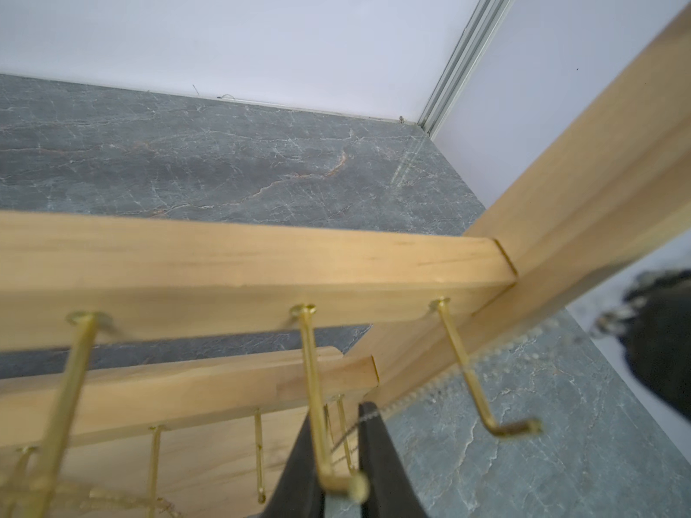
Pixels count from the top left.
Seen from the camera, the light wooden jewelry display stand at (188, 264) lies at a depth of 2.3 in.
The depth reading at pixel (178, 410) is 5.0 in.
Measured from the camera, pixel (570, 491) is 10.1 in away.
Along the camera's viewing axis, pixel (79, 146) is 11.2 in out.
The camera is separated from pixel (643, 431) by 12.8 in.
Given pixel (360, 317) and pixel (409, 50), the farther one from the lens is pixel (409, 50).
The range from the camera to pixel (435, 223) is 16.6 in.
